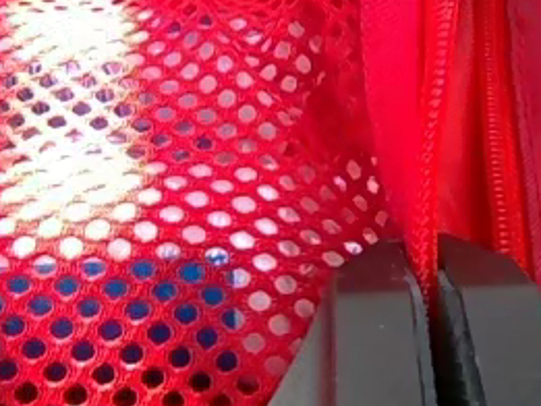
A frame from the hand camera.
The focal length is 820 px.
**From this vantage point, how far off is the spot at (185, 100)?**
0.127 m

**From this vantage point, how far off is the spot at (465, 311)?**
0.073 m

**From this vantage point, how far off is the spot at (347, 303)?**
0.075 m

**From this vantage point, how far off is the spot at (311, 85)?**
0.124 m

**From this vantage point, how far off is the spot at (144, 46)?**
0.136 m

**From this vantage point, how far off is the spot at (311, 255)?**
0.108 m

